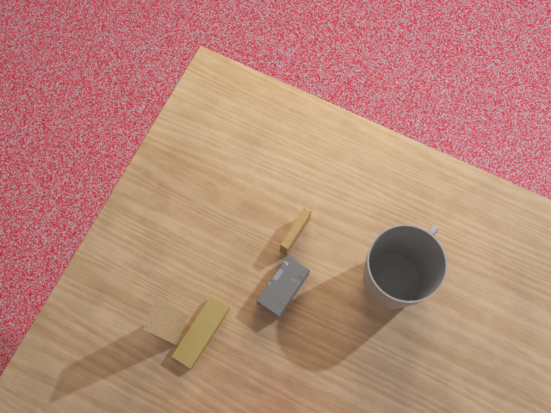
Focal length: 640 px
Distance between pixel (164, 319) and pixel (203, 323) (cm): 6.9
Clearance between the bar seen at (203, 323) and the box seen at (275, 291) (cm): 3.7
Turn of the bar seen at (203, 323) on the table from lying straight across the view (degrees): 58
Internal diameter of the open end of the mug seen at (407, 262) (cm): 9.3
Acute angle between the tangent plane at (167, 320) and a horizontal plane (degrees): 79
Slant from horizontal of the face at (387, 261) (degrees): 0
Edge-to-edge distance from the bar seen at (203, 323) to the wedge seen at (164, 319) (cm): 0.4
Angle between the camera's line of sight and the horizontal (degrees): 72
